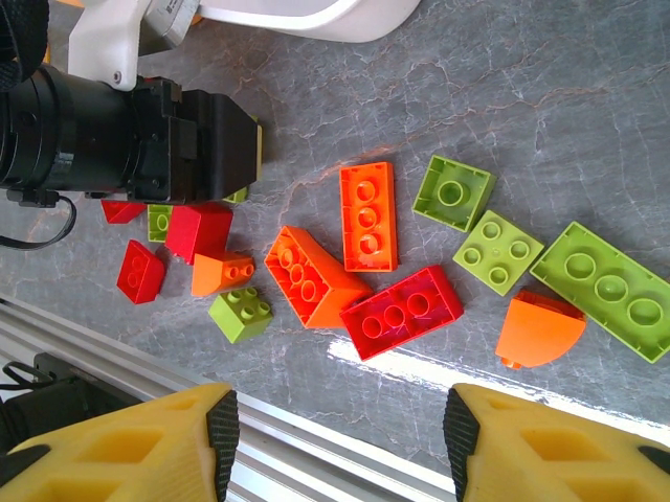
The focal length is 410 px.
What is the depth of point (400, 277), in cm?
25.0
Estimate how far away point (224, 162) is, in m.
0.23
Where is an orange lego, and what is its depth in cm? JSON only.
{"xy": [311, 274], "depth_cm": 25.2}
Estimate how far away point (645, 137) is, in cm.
18.5
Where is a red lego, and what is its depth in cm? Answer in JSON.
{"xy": [400, 312], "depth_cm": 23.5}
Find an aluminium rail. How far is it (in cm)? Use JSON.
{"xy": [262, 439], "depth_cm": 31.9}
